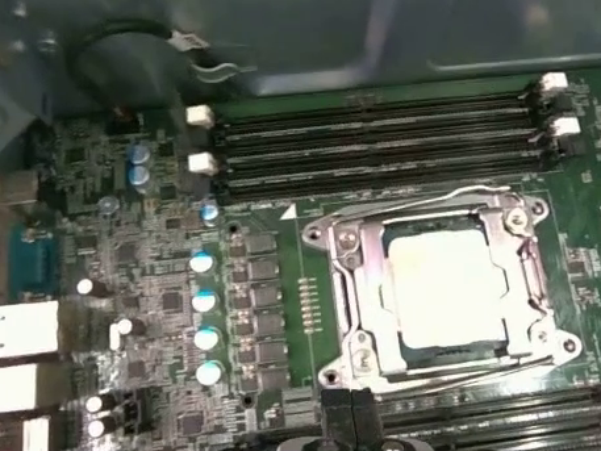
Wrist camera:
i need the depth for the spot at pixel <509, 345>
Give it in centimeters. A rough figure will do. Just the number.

20

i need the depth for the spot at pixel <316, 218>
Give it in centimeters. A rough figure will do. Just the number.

21

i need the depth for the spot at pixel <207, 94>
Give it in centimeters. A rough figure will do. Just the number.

22

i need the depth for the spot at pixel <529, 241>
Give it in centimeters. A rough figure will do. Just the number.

21

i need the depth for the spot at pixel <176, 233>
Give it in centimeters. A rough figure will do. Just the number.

21

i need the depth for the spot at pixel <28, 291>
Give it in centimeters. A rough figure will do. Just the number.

20

